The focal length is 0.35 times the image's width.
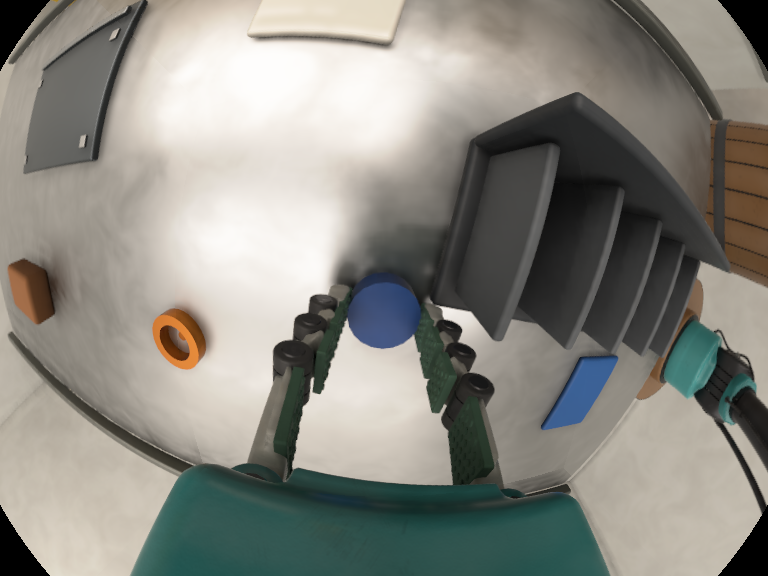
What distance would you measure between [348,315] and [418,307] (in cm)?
4.2

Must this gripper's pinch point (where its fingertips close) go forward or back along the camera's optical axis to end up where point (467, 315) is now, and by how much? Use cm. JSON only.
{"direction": "forward", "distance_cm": 3.4}

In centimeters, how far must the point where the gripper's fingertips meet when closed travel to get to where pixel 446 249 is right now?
5.9

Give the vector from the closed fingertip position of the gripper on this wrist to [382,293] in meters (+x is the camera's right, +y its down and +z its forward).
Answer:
(-0.001, -0.018, 0.003)

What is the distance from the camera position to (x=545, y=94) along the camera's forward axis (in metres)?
0.128

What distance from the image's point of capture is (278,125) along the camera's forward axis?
133 mm

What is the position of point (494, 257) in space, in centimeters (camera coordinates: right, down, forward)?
(5.3, -1.4, 11.8)

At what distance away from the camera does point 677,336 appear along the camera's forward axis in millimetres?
315

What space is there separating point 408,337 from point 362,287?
4.3cm

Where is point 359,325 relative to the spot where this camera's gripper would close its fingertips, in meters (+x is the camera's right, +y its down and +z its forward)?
(-0.014, 0.001, 0.009)

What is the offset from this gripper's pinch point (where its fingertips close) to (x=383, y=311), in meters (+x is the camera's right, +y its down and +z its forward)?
(0.000, -0.007, 0.007)

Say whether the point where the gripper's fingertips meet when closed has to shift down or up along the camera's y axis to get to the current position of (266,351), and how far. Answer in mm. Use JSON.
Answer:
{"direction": "down", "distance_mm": 28}

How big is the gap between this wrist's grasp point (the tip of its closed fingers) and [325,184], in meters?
0.090

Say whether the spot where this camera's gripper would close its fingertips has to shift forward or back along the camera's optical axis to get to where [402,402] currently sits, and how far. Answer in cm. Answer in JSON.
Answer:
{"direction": "forward", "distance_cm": 6.0}

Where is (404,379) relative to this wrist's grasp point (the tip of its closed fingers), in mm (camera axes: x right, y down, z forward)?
(16, 51, 51)

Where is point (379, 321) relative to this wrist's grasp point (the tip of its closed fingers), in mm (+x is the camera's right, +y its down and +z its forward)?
(-2, -1, 9)

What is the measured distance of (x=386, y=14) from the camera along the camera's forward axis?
0.336 feet

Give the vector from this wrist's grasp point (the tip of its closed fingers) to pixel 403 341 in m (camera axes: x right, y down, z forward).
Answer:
(0.012, 0.012, 0.015)

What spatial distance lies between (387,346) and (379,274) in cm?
4.5

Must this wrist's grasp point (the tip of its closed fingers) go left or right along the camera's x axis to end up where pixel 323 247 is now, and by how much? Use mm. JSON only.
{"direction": "left", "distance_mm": 37}
